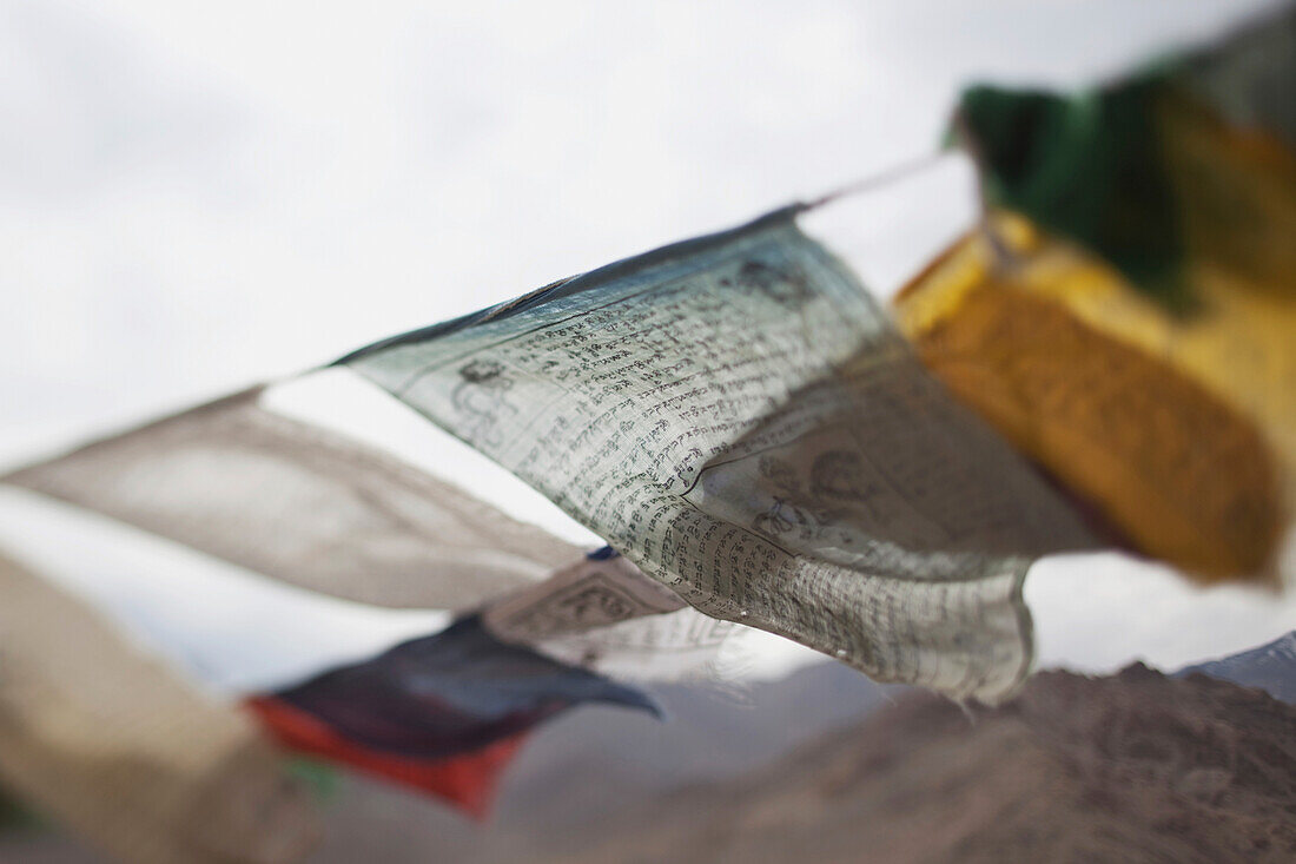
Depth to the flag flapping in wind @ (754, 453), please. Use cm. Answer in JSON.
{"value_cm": 38.0}
